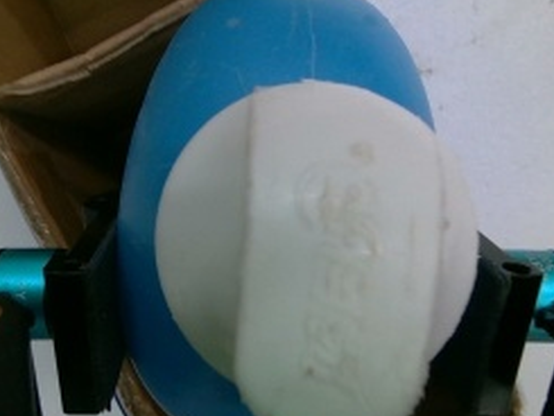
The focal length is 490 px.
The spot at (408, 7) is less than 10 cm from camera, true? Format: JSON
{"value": false}
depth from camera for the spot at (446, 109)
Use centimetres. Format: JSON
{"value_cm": 30.0}
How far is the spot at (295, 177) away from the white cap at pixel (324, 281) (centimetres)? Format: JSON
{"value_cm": 1.3}
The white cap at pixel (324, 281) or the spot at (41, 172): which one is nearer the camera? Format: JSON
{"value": "white cap at pixel (324, 281)"}
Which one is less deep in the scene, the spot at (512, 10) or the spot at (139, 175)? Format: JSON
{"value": "spot at (139, 175)"}
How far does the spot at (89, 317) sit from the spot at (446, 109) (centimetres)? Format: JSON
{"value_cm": 27.0}
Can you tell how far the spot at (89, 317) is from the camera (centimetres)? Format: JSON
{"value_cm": 7.5}
